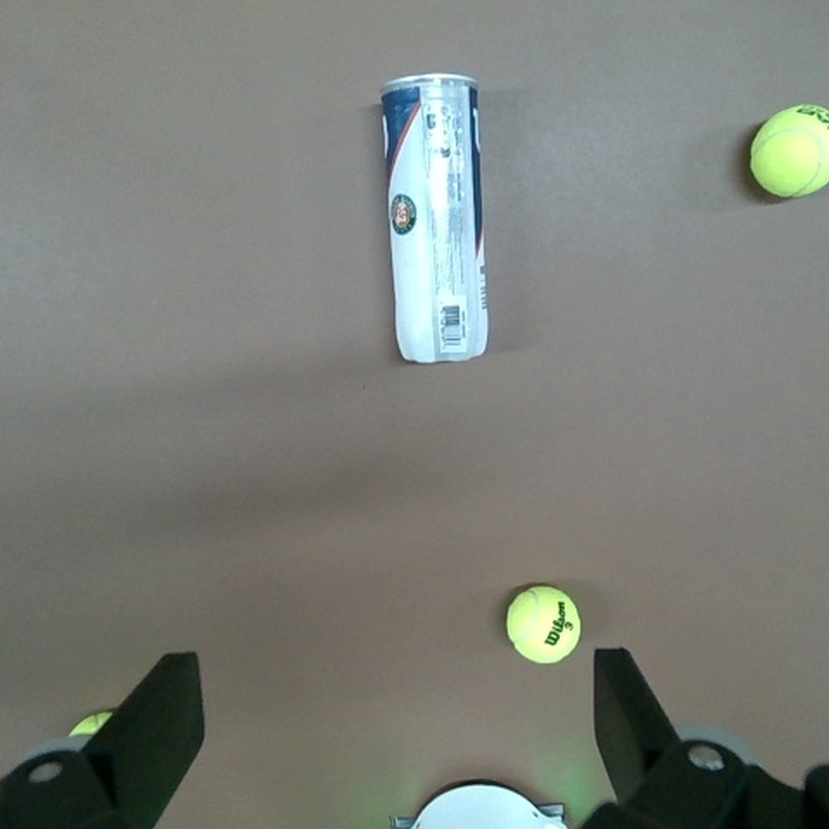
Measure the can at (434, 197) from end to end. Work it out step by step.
Actual size ≈ 20.7 cm
Endpoints: (428, 74), (442, 359)
Size in pixels = √((442 - 428)² + (359 - 74)²) = 285 px
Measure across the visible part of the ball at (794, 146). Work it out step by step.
Actual size ≈ 6.4 cm
Endpoints: (768, 120), (828, 180)
Size in pixels = √((828 - 768)² + (180 - 120)²) = 85 px
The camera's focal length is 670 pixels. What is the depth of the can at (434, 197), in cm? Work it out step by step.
Distance = focal length × actual size / size in pixels = 670 × 20.7 / 285 = 48.7 cm
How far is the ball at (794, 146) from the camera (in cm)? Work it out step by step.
Distance = focal length × actual size / size in pixels = 670 × 6.4 / 85 = 50.4 cm
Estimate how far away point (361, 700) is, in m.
0.681
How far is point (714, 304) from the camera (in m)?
0.576
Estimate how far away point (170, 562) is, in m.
0.647
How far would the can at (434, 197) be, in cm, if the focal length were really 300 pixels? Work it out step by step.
Distance = focal length × actual size / size in pixels = 300 × 20.7 / 285 = 21.8 cm
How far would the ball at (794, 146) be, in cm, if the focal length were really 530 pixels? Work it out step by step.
Distance = focal length × actual size / size in pixels = 530 × 6.4 / 85 = 39.9 cm
